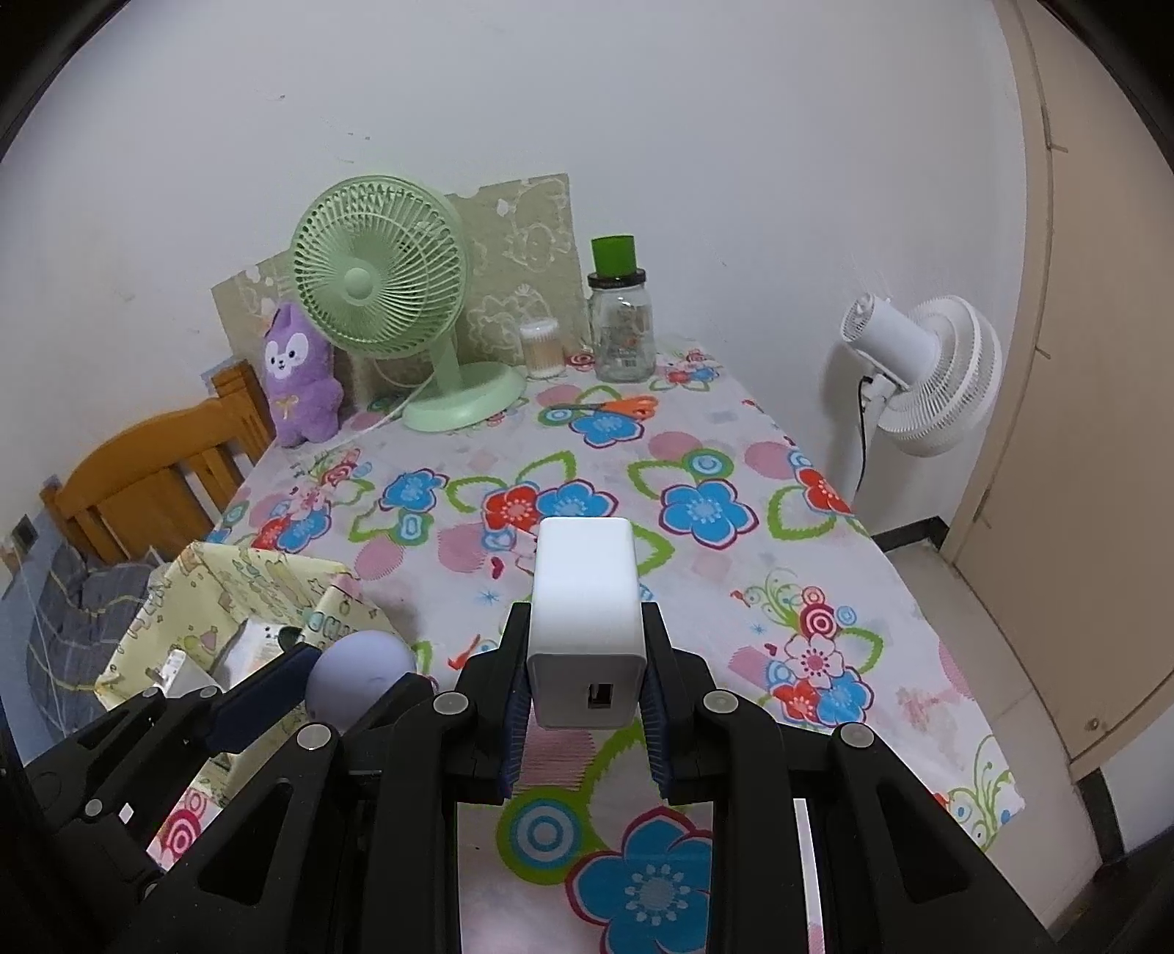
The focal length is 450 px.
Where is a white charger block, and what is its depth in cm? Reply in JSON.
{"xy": [585, 657], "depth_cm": 9.1}
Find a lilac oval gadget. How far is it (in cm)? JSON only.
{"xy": [365, 664], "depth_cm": 13.1}
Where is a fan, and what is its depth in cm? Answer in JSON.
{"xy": [376, 256], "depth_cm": 36.1}
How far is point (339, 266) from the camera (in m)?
0.364
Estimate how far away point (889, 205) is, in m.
0.536
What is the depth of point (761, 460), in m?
0.408
